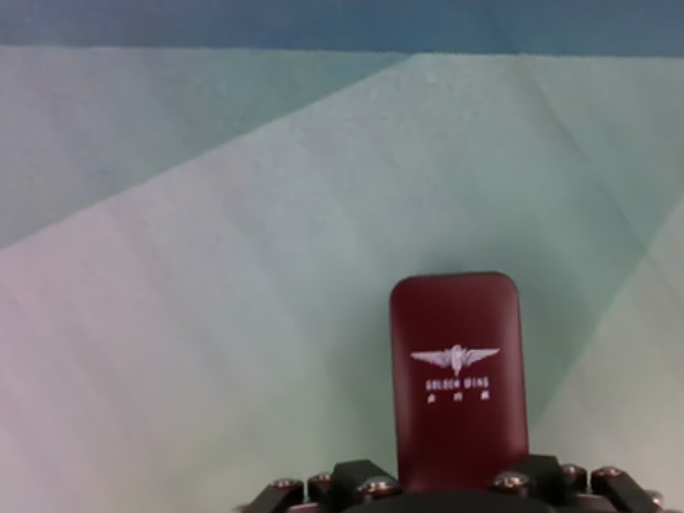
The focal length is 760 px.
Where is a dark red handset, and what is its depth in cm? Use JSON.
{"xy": [456, 327], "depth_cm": 27.3}
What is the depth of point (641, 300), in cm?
30.4
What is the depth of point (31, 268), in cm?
29.9
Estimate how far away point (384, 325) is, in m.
0.303
